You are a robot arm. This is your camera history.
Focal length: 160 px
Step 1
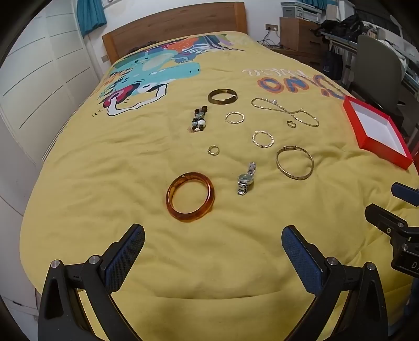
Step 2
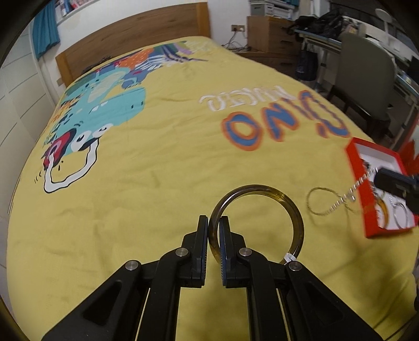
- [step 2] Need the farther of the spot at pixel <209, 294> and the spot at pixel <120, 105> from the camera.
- Of the spot at pixel <209, 294> and the spot at pixel <120, 105>, the more remote from the camera is the spot at pixel <120, 105>.
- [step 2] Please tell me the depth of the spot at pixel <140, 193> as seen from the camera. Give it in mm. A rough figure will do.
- Relative to the camera, the spot at pixel <140, 193> sits at a depth of 237 millimeters.
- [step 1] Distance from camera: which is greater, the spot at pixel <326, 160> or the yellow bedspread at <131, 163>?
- Seen from the camera, of the spot at pixel <326, 160> and the yellow bedspread at <131, 163> the further one is the yellow bedspread at <131, 163>.
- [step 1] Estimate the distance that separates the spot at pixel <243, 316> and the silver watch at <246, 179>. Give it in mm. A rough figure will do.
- The spot at pixel <243, 316> and the silver watch at <246, 179> are 185 millimeters apart.
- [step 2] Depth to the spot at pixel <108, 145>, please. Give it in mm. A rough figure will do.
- The spot at pixel <108, 145> lies at roughly 315 millimeters from the camera.
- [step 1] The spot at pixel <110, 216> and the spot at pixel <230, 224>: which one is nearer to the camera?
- Looking at the spot at pixel <110, 216> and the spot at pixel <230, 224>, the camera sits closer to the spot at pixel <230, 224>.
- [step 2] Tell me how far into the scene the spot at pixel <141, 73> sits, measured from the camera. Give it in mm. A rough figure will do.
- Measured from the camera, the spot at pixel <141, 73> is 663 millimeters away.
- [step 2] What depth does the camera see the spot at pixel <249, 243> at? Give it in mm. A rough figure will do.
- The estimated depth of the spot at pixel <249, 243> from the camera is 184 millimeters.
